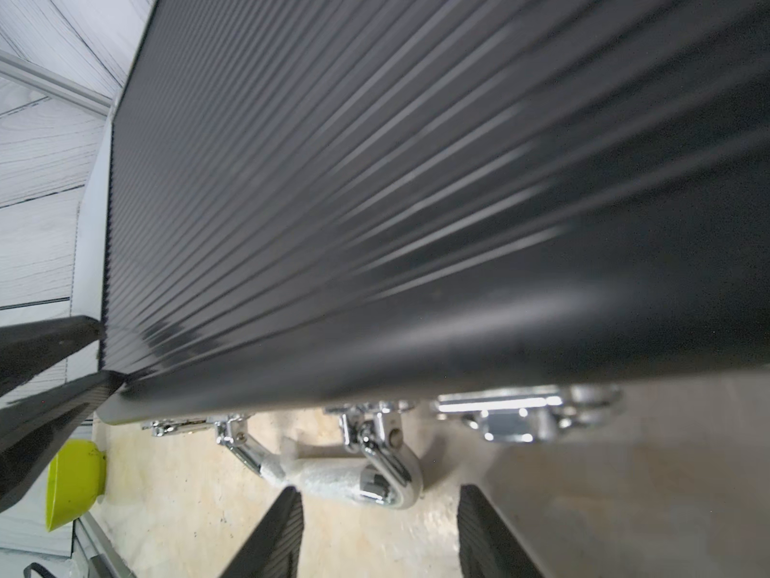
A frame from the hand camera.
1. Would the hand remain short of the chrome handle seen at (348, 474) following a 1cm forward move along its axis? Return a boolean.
True
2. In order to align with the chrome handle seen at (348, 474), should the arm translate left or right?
Pretty sure it's left.
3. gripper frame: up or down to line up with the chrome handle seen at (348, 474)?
You'd move down.
